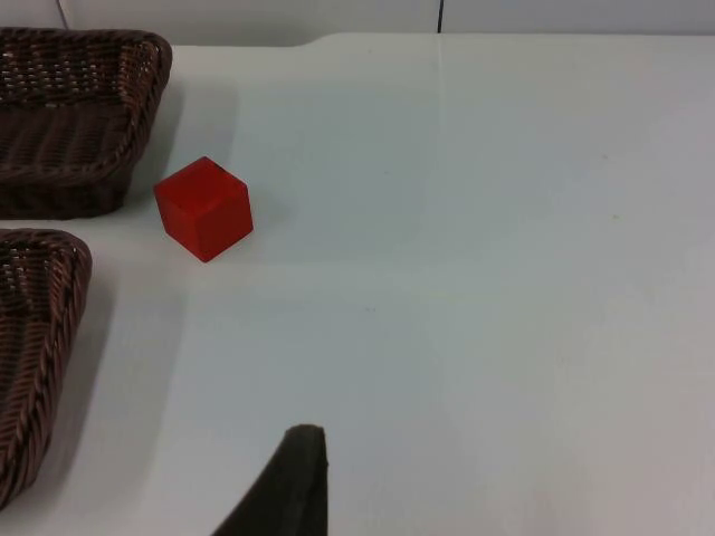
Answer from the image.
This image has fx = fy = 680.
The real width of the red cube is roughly 7 centimetres.
